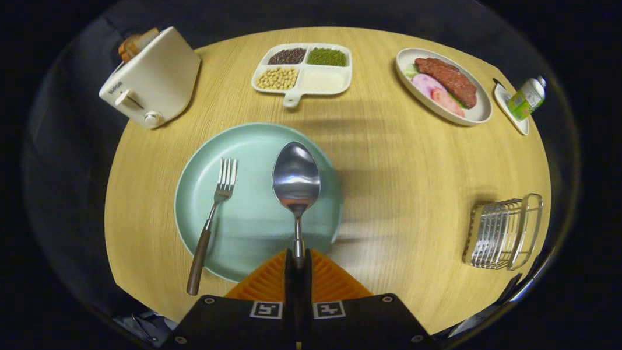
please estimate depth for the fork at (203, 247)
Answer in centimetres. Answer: Around 18.0 cm.
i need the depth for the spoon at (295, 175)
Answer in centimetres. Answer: Roughly 15.7 cm.
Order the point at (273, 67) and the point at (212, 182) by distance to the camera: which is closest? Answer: I'd say the point at (212, 182).
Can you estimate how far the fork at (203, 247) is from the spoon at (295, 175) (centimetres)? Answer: It's about 14.8 cm.
